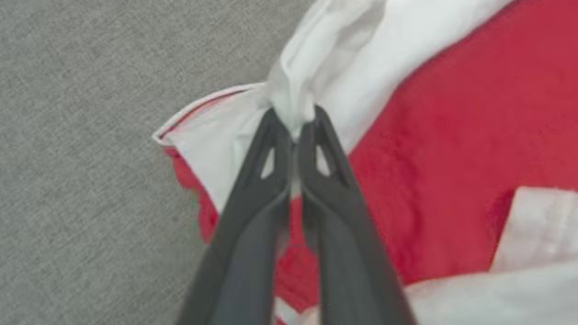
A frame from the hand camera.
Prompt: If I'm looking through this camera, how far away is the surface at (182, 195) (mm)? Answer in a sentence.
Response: The z-distance from the camera to the surface at (182, 195) is 175 millimetres.

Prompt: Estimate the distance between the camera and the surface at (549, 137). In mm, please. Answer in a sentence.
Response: The depth at the surface at (549, 137) is 175 millimetres.

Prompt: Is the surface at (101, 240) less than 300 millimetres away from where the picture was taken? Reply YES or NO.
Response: YES

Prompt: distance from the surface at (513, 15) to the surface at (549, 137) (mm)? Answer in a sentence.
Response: Measured point to point, the surface at (513, 15) and the surface at (549, 137) are 52 millimetres apart.

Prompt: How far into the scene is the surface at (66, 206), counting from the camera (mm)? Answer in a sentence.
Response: The surface at (66, 206) sits 176 millimetres from the camera.

